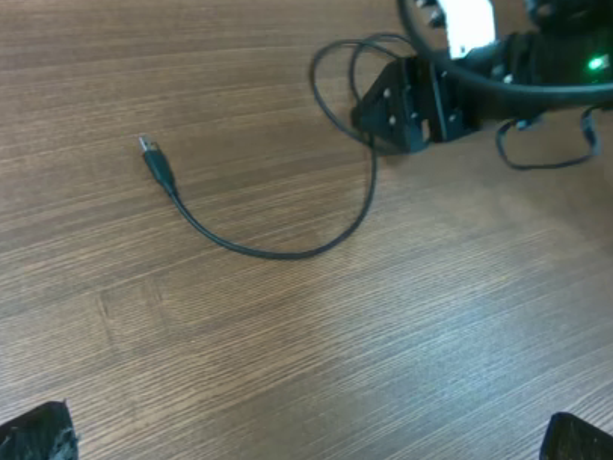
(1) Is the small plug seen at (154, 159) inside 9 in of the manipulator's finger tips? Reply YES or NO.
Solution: NO.
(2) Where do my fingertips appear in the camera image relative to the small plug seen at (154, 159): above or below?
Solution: Below.
